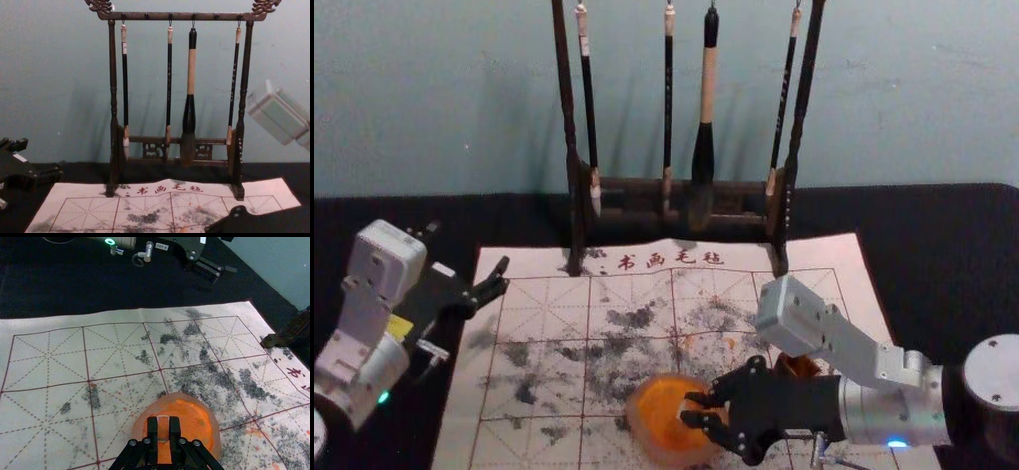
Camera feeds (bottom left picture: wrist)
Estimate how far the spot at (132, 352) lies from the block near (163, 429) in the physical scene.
About 6.9 inches.
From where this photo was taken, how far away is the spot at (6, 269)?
About 15.7 inches.
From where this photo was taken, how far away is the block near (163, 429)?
About 5.9 inches.
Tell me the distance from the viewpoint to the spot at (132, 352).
About 12.2 inches.
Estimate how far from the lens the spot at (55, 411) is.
About 9.2 inches.
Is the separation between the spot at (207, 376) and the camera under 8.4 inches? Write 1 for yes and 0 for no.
0
